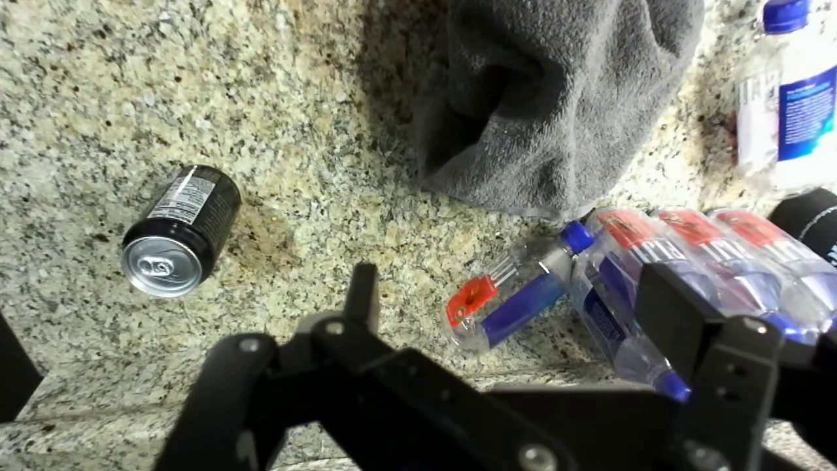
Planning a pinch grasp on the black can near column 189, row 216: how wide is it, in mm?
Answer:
61
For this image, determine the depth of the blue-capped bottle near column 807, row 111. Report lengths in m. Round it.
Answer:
0.41
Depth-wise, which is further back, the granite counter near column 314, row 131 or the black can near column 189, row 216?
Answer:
granite counter
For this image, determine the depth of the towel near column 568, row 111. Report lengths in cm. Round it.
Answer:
32
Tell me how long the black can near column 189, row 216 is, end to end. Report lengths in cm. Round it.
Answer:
12
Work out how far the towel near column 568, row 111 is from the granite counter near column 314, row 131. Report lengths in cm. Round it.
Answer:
23
